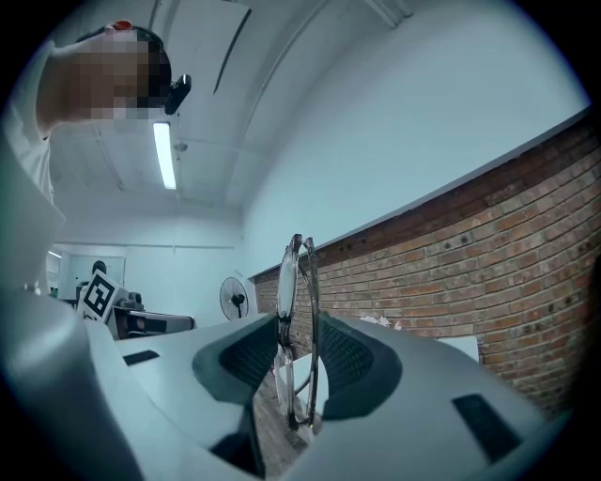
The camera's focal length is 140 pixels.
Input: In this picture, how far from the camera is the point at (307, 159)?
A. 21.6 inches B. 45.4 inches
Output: B. 45.4 inches
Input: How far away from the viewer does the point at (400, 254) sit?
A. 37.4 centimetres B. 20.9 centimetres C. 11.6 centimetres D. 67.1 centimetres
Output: D. 67.1 centimetres
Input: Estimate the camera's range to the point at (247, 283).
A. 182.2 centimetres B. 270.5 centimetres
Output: B. 270.5 centimetres
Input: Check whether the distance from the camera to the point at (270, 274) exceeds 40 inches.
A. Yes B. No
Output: A. Yes
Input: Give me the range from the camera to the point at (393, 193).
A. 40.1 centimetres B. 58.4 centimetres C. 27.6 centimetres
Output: B. 58.4 centimetres
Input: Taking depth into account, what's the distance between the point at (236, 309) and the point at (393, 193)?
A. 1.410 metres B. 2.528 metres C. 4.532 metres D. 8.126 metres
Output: B. 2.528 metres
